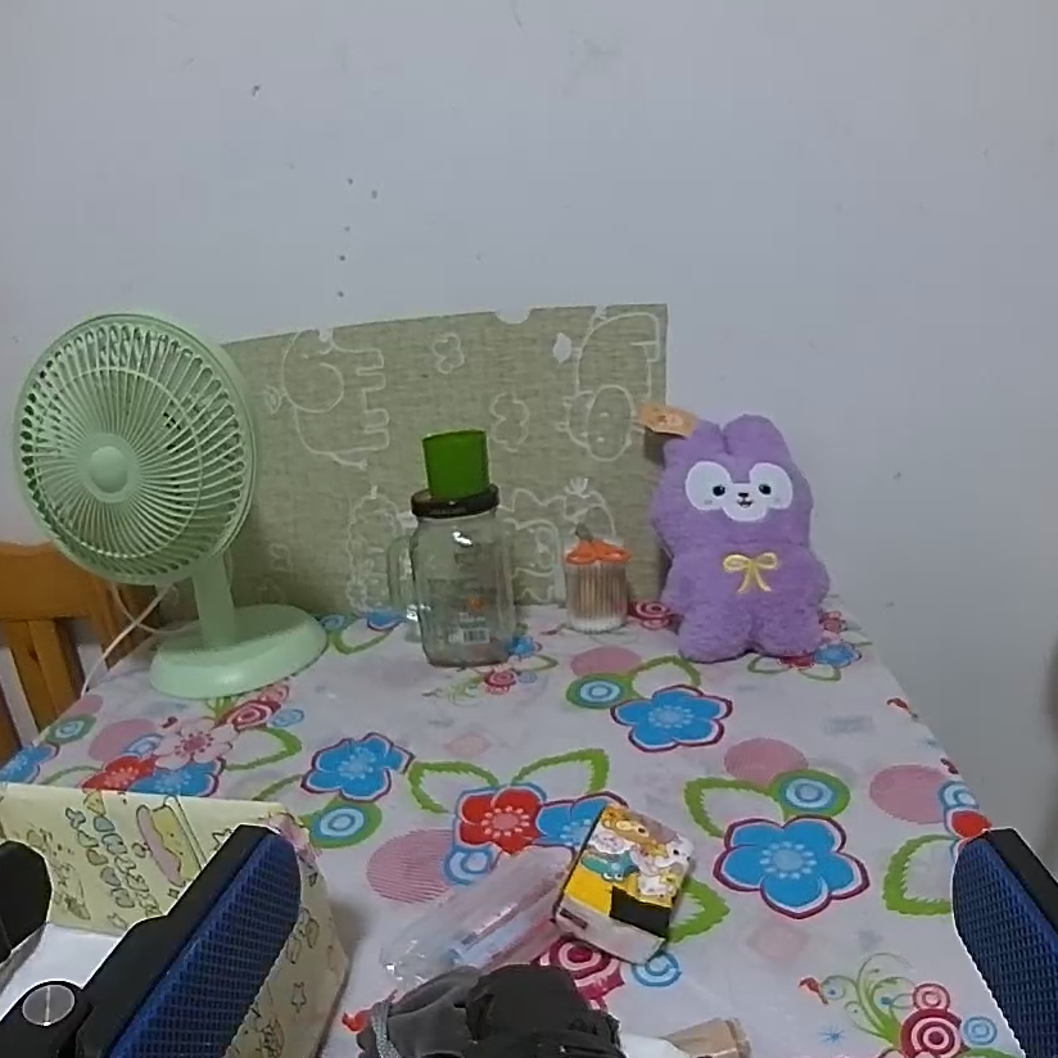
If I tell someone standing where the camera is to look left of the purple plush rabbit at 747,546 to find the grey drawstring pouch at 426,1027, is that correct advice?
Yes
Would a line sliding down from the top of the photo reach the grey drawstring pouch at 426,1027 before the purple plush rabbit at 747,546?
No
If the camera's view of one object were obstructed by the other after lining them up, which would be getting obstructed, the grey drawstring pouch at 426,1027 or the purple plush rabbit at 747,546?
The purple plush rabbit
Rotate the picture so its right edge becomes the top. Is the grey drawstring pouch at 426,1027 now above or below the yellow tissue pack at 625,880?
Below
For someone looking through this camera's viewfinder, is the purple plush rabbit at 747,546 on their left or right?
Right
